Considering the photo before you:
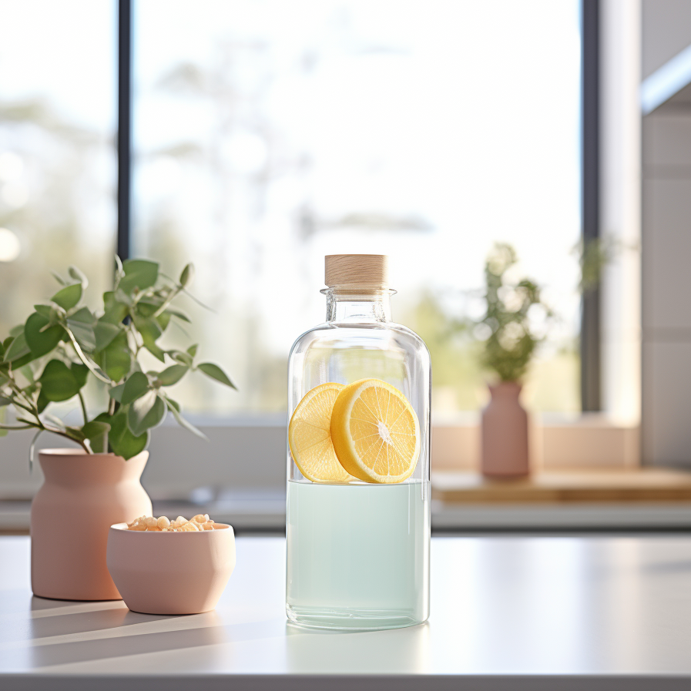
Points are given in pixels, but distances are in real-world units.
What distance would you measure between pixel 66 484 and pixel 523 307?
184 cm

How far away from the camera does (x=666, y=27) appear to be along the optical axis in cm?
207

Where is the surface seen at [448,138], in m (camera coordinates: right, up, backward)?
(0.32, 0.64, -2.86)

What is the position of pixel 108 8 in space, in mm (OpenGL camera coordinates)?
(-720, 1024, -2837)

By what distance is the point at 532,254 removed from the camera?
2.83 meters

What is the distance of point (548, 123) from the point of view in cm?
290

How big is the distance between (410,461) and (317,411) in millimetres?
73

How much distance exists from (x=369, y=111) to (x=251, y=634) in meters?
2.41

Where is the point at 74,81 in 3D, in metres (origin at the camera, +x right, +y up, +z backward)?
(-0.81, 0.79, -2.81)

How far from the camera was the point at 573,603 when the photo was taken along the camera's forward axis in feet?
2.45

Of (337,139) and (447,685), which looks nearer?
(447,685)

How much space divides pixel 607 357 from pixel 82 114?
175 cm

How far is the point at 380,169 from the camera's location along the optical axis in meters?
2.85

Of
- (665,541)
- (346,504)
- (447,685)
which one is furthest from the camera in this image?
(665,541)

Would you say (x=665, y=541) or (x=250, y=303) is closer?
(x=665, y=541)

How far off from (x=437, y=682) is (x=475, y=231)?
2.39 m

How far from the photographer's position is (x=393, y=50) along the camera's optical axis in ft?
9.42

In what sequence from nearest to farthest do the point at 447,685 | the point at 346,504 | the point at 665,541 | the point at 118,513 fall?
the point at 447,685 → the point at 346,504 → the point at 118,513 → the point at 665,541

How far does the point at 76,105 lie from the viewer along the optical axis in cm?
280

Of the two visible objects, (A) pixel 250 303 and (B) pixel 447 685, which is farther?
(A) pixel 250 303

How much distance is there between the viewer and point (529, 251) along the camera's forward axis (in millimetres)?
2829

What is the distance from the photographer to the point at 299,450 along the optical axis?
64 cm

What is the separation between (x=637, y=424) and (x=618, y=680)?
2.22 meters
